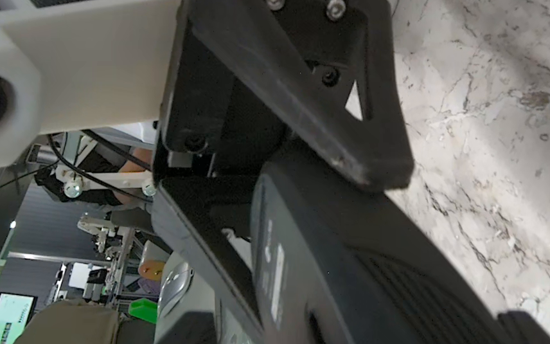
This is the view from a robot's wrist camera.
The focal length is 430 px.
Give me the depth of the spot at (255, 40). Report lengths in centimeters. 10.8 centimeters
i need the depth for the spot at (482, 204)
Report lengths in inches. 8.9 inches
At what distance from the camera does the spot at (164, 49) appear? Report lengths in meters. 0.151 meters
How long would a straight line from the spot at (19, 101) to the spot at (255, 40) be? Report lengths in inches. 2.4 inches
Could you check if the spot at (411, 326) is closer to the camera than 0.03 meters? No
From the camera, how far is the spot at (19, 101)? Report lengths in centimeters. 11.9 centimeters
